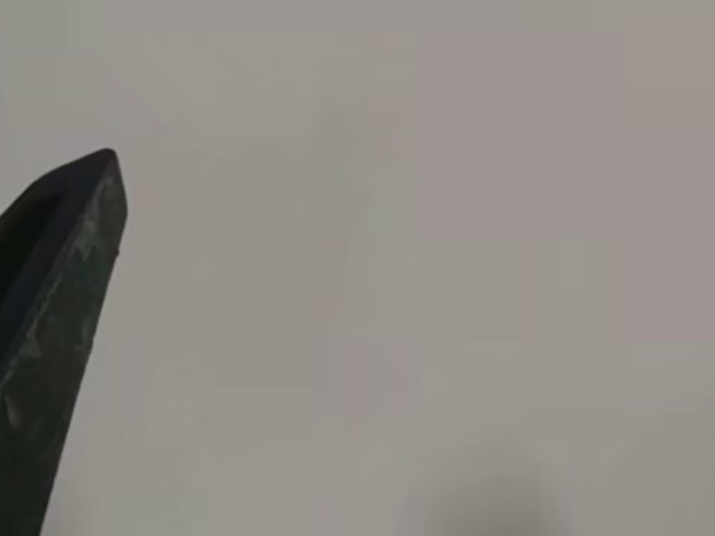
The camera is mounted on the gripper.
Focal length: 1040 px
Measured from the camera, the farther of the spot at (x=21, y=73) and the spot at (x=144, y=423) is the spot at (x=21, y=73).
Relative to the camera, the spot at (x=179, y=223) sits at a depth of 30.8 centimeters.
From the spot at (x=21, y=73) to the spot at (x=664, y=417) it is 25.0 centimeters.
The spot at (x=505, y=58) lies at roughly 31.5 centimeters from the camera.
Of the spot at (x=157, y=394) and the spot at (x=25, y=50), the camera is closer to the spot at (x=157, y=394).
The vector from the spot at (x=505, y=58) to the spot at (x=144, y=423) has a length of 15.0 centimeters.
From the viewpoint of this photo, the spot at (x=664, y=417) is 23.7 centimeters away.
